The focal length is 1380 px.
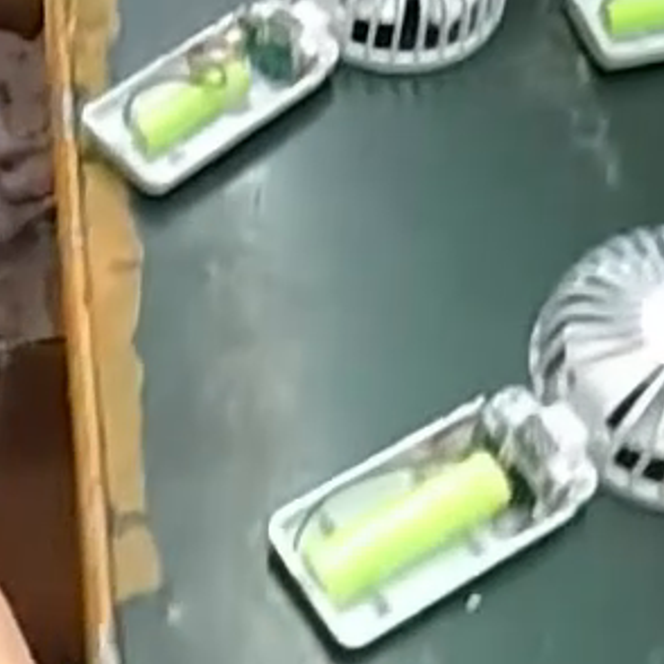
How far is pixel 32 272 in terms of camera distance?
2.781 feet

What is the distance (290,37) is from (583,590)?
220 mm

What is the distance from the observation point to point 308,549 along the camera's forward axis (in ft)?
1.339

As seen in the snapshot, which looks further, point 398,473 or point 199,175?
point 199,175

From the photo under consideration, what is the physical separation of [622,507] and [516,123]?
15.3 centimetres

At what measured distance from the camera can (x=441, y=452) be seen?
1.404 feet

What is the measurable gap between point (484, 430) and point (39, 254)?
49.6 centimetres

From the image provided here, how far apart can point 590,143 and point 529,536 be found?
0.162 metres

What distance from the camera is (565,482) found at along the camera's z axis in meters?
0.425

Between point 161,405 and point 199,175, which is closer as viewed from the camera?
point 161,405

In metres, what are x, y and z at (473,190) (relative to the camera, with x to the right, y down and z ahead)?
(0.050, -0.050, 0.496)

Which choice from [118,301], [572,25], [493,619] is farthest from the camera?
[572,25]

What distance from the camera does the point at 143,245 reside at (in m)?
0.472

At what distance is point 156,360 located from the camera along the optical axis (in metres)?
0.446

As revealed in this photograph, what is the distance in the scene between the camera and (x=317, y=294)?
47.0 cm

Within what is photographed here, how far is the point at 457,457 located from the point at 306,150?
13.7 centimetres

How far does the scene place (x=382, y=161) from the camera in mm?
503

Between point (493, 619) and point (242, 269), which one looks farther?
point (242, 269)

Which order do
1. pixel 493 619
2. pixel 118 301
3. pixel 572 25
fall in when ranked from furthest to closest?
pixel 572 25, pixel 118 301, pixel 493 619

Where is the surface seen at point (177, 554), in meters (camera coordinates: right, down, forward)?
(-0.046, 0.066, 0.414)

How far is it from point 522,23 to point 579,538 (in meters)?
0.217

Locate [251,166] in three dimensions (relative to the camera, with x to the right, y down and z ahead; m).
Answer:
(-0.029, -0.060, 0.498)

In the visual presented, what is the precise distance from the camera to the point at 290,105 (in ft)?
1.648
